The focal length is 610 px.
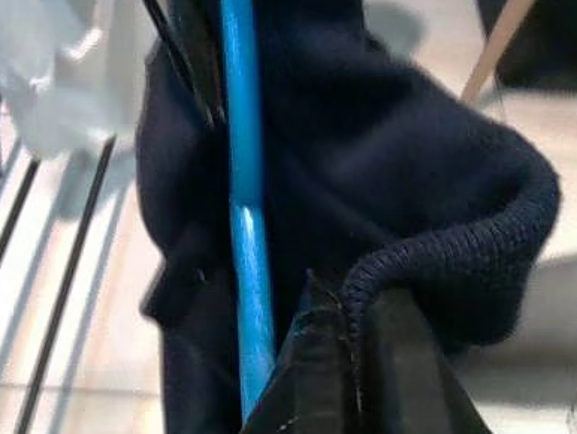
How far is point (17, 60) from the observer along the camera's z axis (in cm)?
80.6

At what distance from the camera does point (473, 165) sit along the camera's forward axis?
10.8cm

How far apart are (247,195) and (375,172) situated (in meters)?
0.030

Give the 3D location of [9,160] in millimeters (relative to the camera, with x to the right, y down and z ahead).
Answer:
(-487, -97, 1057)

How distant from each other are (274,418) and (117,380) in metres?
0.870

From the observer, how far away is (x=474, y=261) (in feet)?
0.304

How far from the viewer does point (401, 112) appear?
120 millimetres

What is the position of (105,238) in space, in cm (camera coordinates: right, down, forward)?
(-30.6, 3.7, 101.0)

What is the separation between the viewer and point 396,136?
0.392 ft

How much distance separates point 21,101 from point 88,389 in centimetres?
42.3

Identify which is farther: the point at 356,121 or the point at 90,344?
the point at 90,344

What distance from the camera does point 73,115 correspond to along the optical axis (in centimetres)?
93.4

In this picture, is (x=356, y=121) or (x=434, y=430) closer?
(x=434, y=430)

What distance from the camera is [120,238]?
39.93 inches

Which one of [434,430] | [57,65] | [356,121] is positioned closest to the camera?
[434,430]

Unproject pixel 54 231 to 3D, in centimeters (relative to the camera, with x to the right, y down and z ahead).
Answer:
(-38.6, 2.4, 99.5)

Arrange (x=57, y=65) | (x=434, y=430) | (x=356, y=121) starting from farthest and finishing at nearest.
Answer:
(x=57, y=65)
(x=356, y=121)
(x=434, y=430)

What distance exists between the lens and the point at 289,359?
7.6 centimetres

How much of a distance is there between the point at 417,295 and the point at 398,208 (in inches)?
1.25

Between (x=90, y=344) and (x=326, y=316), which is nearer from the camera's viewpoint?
(x=326, y=316)

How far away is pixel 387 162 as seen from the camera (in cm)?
12.0

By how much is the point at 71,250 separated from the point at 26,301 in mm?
108

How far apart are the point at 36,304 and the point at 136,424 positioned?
24.4 cm
